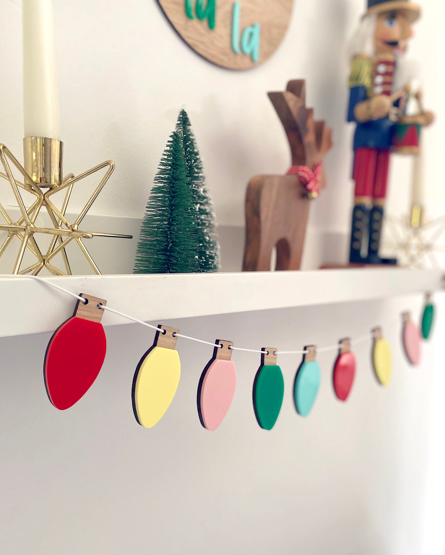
depth check: the wooden reindeer figurine at (289, 190) beyond the red light bulb ornament at (75, 354)? Return a boolean.
True
depth check: the spot at pixel (150, 375) beyond the reindeer antler at (302, 125)? Return a boolean.
False
depth check: the yellow light bulb ornament at (156, 379) beyond the spot at pixel (101, 464)? Return a boolean.
False
what is distance of the spot at pixel (269, 415) to the camera
Measure in centimetres. Just the number.
58.4
